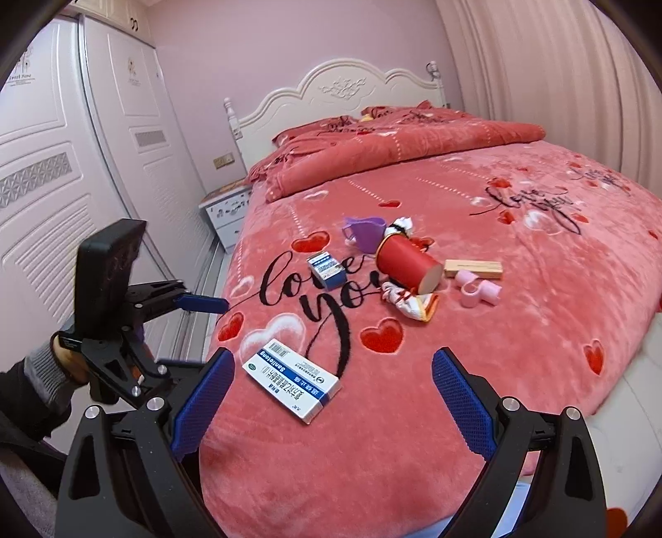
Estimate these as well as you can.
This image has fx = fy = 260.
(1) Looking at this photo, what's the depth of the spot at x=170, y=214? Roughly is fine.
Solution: 123 cm.
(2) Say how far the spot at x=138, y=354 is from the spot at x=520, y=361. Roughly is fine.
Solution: 36 cm.
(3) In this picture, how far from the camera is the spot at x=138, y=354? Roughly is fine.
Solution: 14 cm.
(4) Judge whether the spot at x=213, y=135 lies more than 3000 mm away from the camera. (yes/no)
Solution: No.
